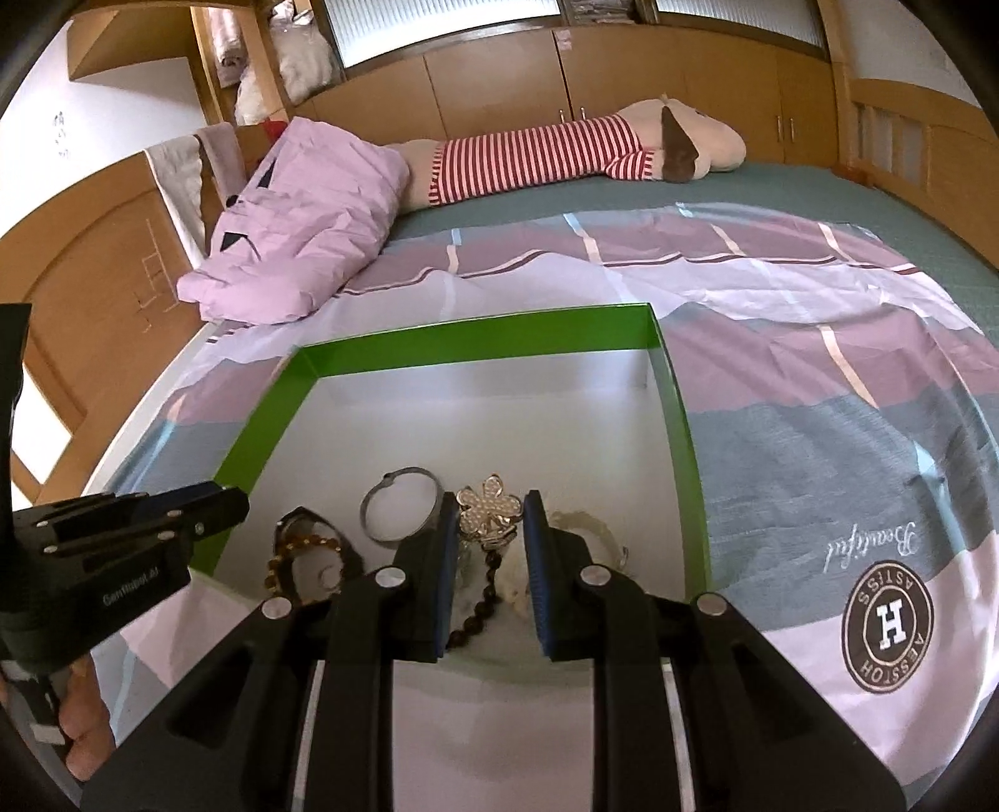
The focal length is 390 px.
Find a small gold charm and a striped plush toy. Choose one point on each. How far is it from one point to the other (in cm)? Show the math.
Small gold charm: pixel (491, 514), depth ≈ 11.4 cm
Striped plush toy: pixel (657, 139), depth ≈ 67.3 cm
Difference across the image ≈ 75.3 cm
Depth difference = 67.3 - 11.4 = 55.9 cm
Straight-line distance = sqrt(difference across the image^2 + depth difference^2) = sqrt(75.3^2 + 55.9^2) = 93.8 cm
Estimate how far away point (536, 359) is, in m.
0.265
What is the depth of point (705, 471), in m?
0.207
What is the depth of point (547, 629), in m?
0.068
